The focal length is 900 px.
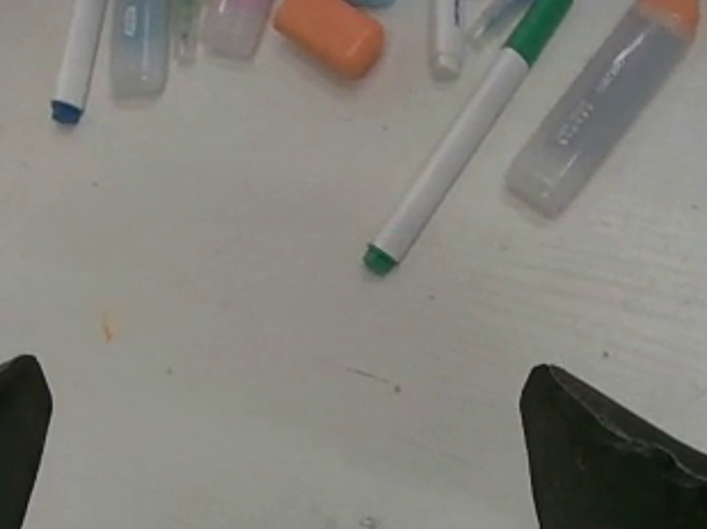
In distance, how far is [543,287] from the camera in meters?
0.315

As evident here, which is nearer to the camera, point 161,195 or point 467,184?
point 467,184

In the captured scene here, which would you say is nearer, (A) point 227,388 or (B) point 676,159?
(B) point 676,159

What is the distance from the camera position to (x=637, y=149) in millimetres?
315

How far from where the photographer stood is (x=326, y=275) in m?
0.337

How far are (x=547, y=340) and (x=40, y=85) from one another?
9.48 inches

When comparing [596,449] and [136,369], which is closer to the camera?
[596,449]

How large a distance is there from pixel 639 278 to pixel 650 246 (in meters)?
0.012

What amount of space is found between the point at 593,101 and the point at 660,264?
0.059 meters

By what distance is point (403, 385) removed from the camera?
321 mm

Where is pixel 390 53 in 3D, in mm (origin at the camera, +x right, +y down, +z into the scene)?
(14, -81, 346)

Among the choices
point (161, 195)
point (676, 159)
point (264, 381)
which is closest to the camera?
point (676, 159)

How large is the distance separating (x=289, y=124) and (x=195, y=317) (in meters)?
0.084

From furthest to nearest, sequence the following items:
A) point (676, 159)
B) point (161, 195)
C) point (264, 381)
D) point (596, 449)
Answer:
point (161, 195) > point (264, 381) > point (676, 159) > point (596, 449)

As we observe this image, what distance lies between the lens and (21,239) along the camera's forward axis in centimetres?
37.5

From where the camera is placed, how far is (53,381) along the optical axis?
358 mm

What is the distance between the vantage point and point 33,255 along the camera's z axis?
0.371 meters

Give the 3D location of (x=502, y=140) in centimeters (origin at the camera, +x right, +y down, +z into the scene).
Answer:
(5.4, -4.5, 32.9)

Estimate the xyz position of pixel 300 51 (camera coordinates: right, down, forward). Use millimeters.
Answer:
(-21, -84, 357)

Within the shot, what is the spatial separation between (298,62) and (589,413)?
0.859 feet

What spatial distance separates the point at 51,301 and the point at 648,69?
0.246m

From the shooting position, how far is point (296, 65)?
1.168 ft

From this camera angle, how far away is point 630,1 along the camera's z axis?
326mm
